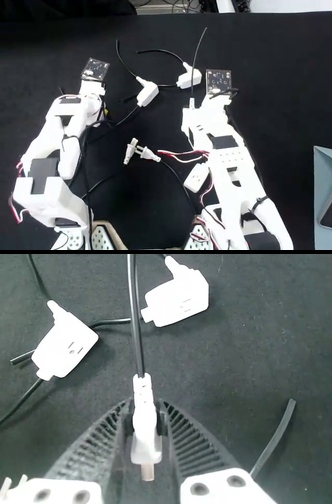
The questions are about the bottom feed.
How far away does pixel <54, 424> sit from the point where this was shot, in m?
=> Roughly 0.197 m
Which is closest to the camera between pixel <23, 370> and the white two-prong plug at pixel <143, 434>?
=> The white two-prong plug at pixel <143, 434>
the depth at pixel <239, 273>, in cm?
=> Roughly 21.0 cm
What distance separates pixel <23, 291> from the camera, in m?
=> Roughly 0.243 m
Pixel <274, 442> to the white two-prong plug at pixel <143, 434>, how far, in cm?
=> Roughly 10.6 cm
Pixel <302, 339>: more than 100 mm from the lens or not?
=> Yes
